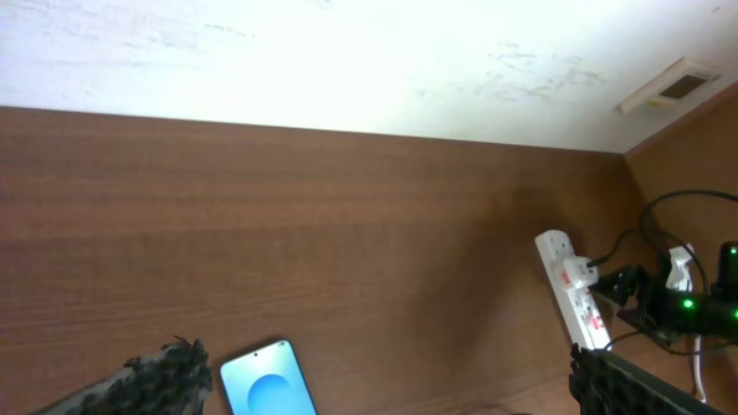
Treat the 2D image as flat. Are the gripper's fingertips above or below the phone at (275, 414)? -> The gripper's fingertips appear above the phone at (275, 414) in the 2D image.
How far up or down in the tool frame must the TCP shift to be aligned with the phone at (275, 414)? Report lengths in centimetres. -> You'd move 26.9 cm down.
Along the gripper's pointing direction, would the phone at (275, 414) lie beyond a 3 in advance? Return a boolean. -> true
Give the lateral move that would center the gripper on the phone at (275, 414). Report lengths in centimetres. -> Close to 12.0 cm to the left.
